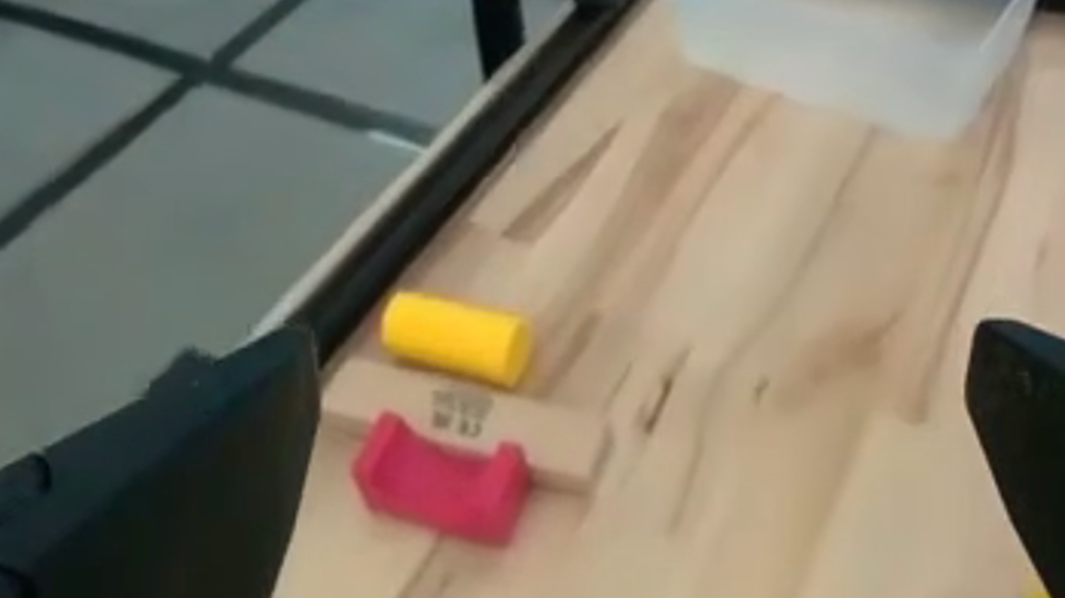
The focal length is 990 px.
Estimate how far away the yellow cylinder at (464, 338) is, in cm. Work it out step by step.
Physical size ≈ 6.7 cm
Opposite edges: (382, 316), (526, 356)
Size in the image = √((526 − 382)² + (356 − 316)²) = 149 px
Distance = focal length × physical size / size in the image = 990 × 6.7 / 149 = 44.5 cm
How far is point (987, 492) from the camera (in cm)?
37.4
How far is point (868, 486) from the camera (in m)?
0.381
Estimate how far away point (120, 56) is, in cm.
229.4
